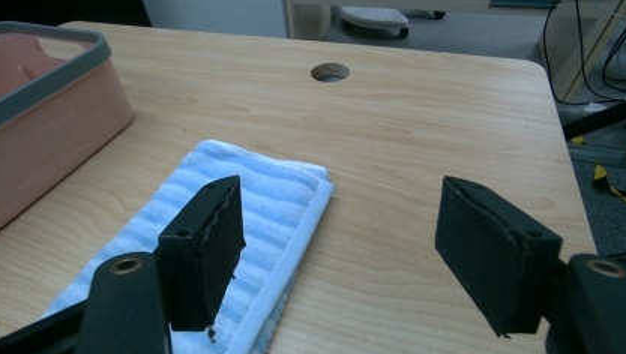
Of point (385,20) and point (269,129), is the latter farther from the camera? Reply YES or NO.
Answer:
NO
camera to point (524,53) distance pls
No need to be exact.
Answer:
approximately 155 cm
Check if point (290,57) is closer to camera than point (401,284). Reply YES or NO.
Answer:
NO
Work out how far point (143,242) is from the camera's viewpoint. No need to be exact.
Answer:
approximately 22 cm
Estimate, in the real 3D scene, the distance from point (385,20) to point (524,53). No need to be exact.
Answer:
approximately 69 cm
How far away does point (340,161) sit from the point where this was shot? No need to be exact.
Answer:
approximately 30 cm
